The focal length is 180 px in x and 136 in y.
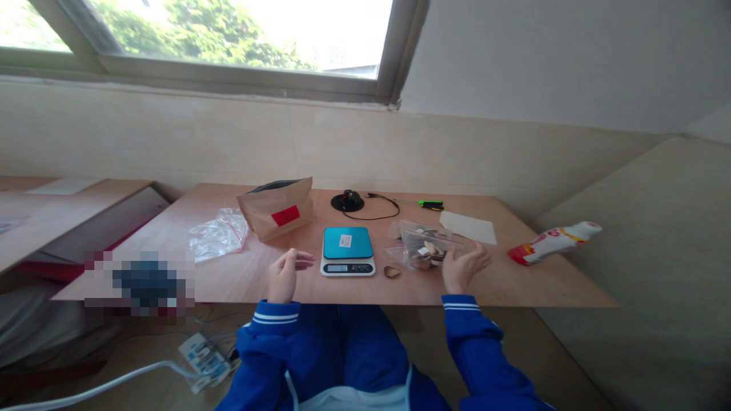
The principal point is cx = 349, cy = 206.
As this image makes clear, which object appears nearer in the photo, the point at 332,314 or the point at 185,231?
the point at 332,314

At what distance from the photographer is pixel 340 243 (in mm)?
493

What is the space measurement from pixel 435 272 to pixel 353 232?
0.250 metres

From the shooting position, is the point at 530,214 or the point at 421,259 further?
the point at 530,214

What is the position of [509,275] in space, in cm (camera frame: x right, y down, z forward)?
(41.6, 23.7, 47.3)

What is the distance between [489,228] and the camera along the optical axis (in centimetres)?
62.1

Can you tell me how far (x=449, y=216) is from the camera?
2.155ft

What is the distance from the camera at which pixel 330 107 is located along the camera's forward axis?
0.509 m

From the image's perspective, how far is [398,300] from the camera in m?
0.409

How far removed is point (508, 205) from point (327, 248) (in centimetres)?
86.0

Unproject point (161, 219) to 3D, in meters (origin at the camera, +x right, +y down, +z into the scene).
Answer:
(-0.563, 0.049, 0.548)

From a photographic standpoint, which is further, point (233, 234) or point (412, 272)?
point (233, 234)

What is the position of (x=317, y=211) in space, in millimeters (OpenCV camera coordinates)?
(-111, 23, 644)

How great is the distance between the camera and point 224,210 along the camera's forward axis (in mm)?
591

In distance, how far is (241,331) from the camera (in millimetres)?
259

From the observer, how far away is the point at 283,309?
0.921 feet

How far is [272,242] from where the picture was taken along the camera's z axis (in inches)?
20.23

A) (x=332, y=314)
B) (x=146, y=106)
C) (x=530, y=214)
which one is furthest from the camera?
(x=530, y=214)

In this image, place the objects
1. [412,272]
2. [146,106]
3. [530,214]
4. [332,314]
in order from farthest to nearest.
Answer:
[530,214] → [146,106] → [412,272] → [332,314]

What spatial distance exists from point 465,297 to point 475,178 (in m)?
0.577

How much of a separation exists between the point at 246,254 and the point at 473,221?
0.732 metres

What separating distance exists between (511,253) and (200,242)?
858 mm

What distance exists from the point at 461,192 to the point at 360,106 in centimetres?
56.9
